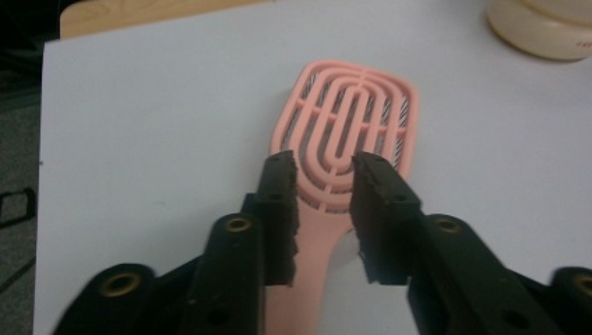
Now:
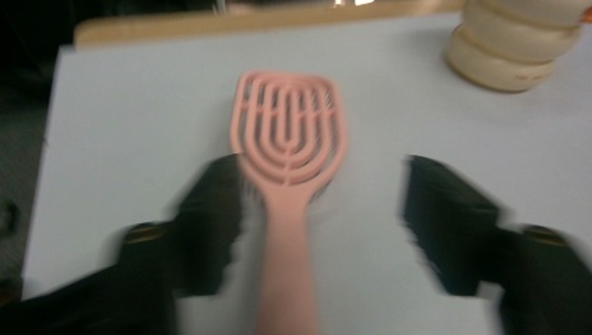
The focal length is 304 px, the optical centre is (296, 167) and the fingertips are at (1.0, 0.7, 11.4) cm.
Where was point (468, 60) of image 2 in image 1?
[517, 26]
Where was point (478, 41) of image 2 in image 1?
[530, 1]
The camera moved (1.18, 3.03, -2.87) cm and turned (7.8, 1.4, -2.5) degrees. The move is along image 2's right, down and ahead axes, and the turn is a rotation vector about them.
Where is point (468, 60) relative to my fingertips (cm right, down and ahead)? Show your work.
In image 1: (517, 26)
Lens distortion: small
Corrected for the turn = (517, 26) rotated by (-7.8, -1.4, 2.5) degrees = (500, 84)
Parallax in x = 500 - 468 = 32 px
Pixels from centre = 500 - 296 = 204 px
Depth = (focal length * move right - pixels from centre * move ahead) / parallax = (304 * 1.18 - 204 * (-2.87)) / 32 = (358.72 - (-585.48)) / 32 = 944.2 / 32 = 29.5 cm
Right of the camera ~ 16.9 cm
Down from the camera ~ -10.5 cm
Offset = (right, down, depth) - fingertips = (16.9, -10.5, 29.5) - (1.0, 0.7, 11.4) = (15.9, -11.2, 18.1) cm
Between the fingers? no
